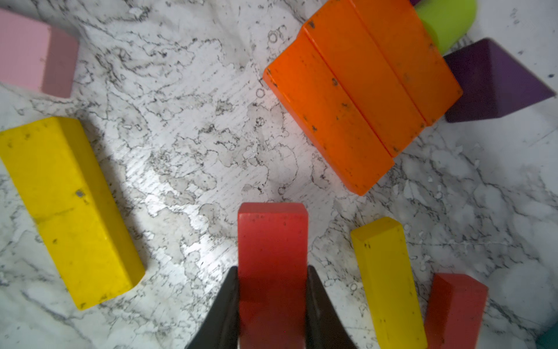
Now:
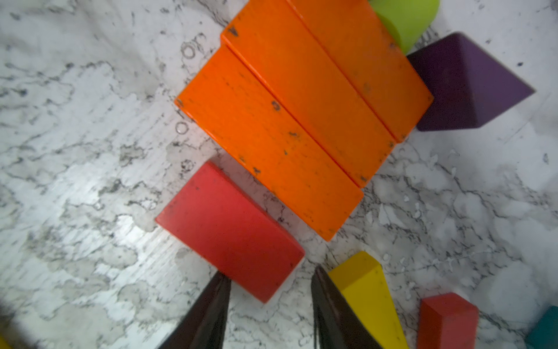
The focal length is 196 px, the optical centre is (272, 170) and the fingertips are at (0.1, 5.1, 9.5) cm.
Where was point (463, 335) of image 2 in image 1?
[471, 309]
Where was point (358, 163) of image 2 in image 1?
[393, 136]
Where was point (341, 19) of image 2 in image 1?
[392, 21]
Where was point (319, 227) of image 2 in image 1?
[355, 182]
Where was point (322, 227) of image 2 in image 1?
[358, 182]
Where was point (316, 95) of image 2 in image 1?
[366, 77]
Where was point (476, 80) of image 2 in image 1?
[500, 78]
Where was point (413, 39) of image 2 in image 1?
[450, 43]
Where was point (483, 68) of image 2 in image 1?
[507, 68]
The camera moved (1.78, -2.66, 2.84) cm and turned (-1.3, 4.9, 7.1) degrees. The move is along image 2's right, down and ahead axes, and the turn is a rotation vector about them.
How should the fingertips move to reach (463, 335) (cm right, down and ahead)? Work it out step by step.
Same point in image 1: (471, 309)
Lens distortion: small
Without the rotation = (471, 309) rotated by (1.3, -4.9, -7.1) degrees = (451, 270)
Parallax in y = 270 − 335 = -65 px
Pixels from centre = 270 − 170 = 100 px
Depth = (focal length × move down − pixels from centre × move ahead) / parallax = (196 × (-2.66) − 100 × 2.84) / (-65) = (-521.36 − 284) / (-65) = -805.36 / (-65) = 12.4 cm
Right of the camera ≈ 12.1 cm
Down from the camera ≈ 9.8 cm
Offset = (right, down, depth) − fingertips = (12.1, 9.8, 12.4) − (0.1, 5.1, 9.5) = (12.0, 4.7, 2.9) cm
Between the fingers? no
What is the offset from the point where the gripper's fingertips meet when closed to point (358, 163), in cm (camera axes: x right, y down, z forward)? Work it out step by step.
Same point in image 1: (393, 136)
Lens distortion: small
Without the rotation = (393, 136) rotated by (1.3, -4.9, -7.1) degrees = (366, 120)
Parallax in y = 120 − 163 = -43 px
Pixels from centre = 120 − 170 = -50 px
Depth = (focal length × move down − pixels from centre × move ahead) / parallax = (196 × (-2.66) − (-50) × 2.84) / (-43) = (-521.36 − (-142)) / (-43) = -379.36 / (-43) = 8.8 cm
Right of the camera = (x − centre x) × depth / focal length = (358 − 272) × 8.8 / 196 = 3.9 cm
Down from the camera = (y − centre y) × depth / focal length = (163 − 170) × 8.8 / 196 = -0.3 cm
Offset = (right, down, depth) − fingertips = (3.9, -0.3, 8.8) − (0.1, 5.1, 9.5) = (3.8, -5.4, -0.7) cm
Between the fingers? no
